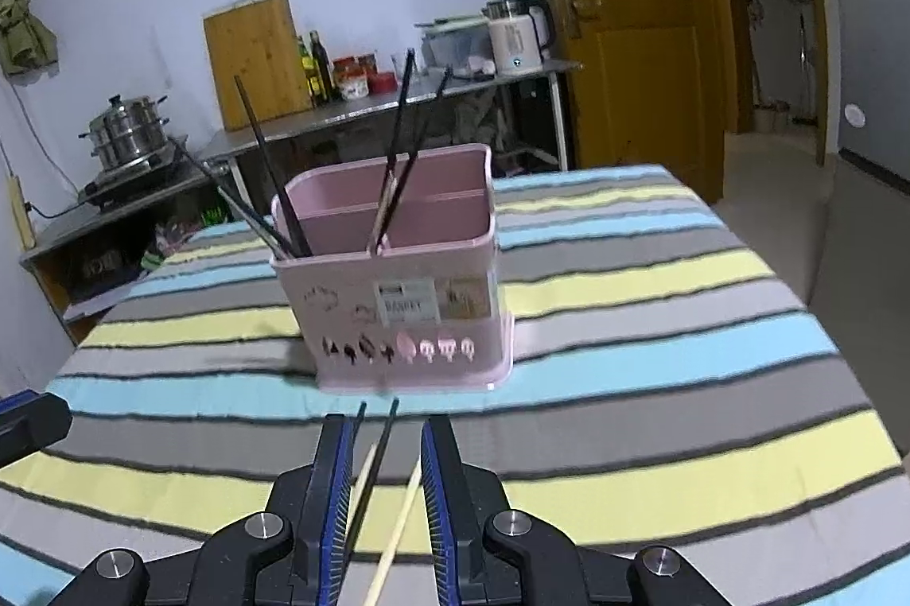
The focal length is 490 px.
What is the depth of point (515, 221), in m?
0.51
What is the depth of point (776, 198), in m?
1.75
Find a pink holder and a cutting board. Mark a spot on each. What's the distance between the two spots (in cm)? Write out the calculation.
Pink holder: pixel (406, 317), depth ≈ 31.0 cm
Cutting board: pixel (250, 41), depth ≈ 145.9 cm
Gap across the image ≈ 102.9 cm
Depth gap = 145.9 − 31.0 = 114.9 cm
Straight-line distance = √(gap across the image² + depth gap²) = √(102.9² + 114.9²) = 154.2 cm
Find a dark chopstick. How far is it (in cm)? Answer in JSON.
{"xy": [286, 206], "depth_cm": 33.3}
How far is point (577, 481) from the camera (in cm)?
24.3
